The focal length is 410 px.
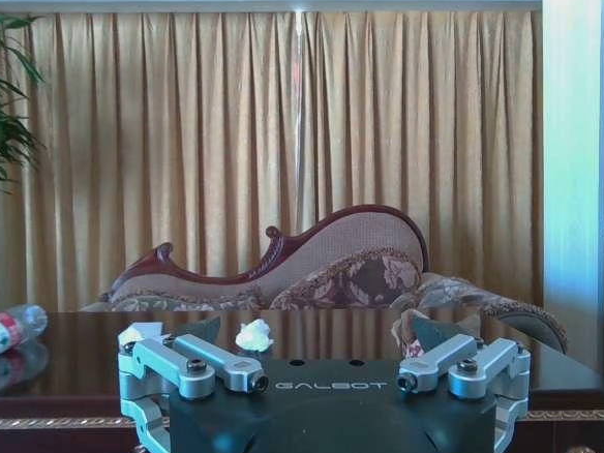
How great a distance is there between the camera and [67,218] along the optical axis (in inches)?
102.04

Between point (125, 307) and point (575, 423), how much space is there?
5.691ft

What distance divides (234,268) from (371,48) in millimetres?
1713

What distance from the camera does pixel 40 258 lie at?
8.480ft

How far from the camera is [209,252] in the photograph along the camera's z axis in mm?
2635

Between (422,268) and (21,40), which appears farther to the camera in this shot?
(21,40)

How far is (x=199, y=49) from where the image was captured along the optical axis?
2613 mm

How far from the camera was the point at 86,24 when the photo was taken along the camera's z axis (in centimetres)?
257.0

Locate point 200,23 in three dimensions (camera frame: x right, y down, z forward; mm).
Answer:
(-659, -1315, 2605)

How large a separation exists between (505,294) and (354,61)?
6.051 feet

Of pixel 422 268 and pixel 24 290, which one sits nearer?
pixel 422 268

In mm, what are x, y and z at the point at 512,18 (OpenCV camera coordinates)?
(1404, -1392, 2706)

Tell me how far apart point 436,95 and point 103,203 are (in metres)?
2.304

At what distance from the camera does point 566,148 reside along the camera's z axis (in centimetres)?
209.7

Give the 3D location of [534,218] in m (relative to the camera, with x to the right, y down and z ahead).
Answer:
(1.527, -0.051, 2.661)

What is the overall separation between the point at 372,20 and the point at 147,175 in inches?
70.88

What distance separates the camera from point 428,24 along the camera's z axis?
8.812ft

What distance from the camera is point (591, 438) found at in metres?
0.509

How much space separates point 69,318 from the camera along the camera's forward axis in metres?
0.878

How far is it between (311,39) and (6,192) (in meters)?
2.200
